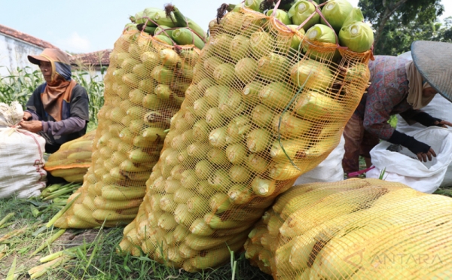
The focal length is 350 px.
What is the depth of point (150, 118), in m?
1.565
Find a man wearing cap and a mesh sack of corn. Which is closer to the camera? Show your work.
Man wearing cap: at (56, 102), depth ~ 282.5 cm
Mesh sack of corn: at (240, 138), depth ~ 119.5 cm
Compare the depths: 119.5 < 282.5
Closer: mesh sack of corn
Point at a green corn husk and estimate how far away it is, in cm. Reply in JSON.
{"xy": [316, 105], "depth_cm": 109.4}
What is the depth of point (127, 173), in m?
1.671
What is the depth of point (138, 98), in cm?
157.7
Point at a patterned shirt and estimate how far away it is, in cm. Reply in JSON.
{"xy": [385, 95], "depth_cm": 203.2}
